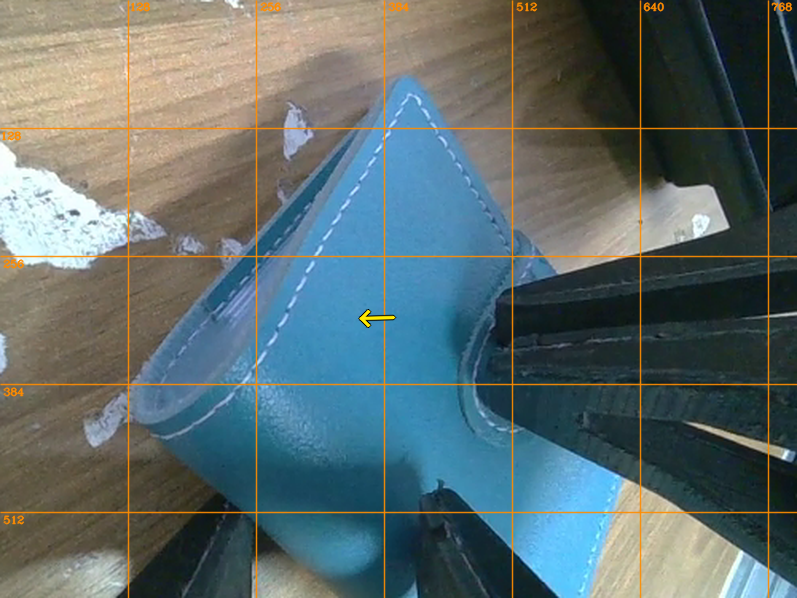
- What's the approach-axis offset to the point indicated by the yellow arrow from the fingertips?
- 8 mm
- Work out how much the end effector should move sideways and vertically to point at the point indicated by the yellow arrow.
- right 4 mm, then up 32 mm
